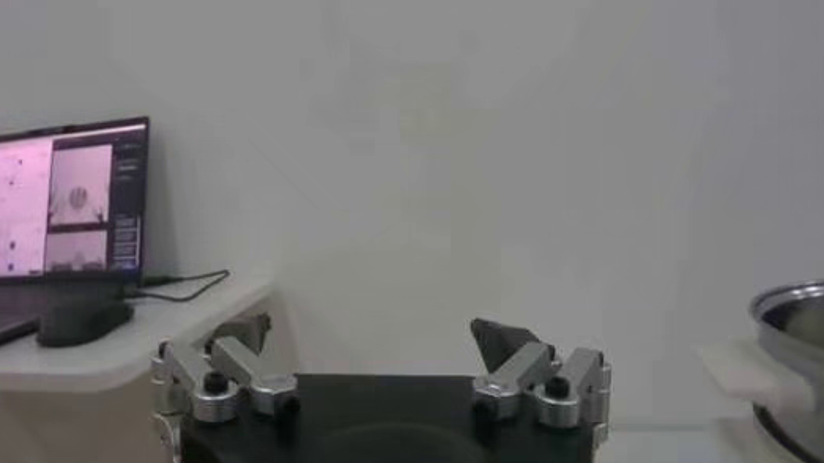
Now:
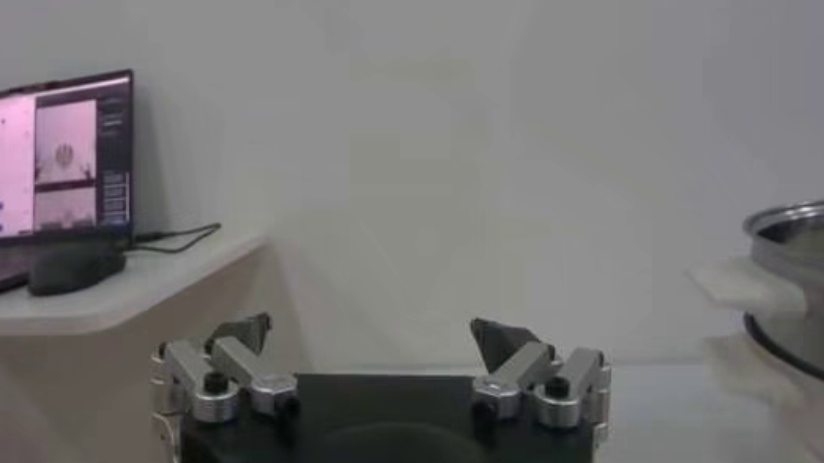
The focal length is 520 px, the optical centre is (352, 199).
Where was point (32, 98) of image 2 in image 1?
[49, 140]
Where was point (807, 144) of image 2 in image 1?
[814, 213]
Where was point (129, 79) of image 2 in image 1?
[146, 126]
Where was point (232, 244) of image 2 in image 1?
[239, 294]
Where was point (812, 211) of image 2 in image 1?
[818, 291]
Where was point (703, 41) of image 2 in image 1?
[709, 109]
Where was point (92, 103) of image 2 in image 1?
[108, 147]
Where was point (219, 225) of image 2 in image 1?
[228, 273]
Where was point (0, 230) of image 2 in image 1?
[11, 269]
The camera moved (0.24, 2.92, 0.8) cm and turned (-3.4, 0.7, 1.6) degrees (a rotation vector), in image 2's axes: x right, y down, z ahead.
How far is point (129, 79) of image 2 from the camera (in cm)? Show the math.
In image 1: (146, 126)
Lens distortion: small
With the camera's turn undone = (146, 126) rotated by (3.4, -0.7, -1.6) degrees = (134, 100)
Disparity in y = 100 - 79 = 21 px
Pixels from centre = 100 - 199 = -99 px
Depth = (focal length · move down - pixels from centre · move ahead) / disparity = (520 · 2.92 - (-99) · 0.8) / 21 = (1518.4 - (-79.2)) / 21 = 1597.6 / 21 = 76.1 cm
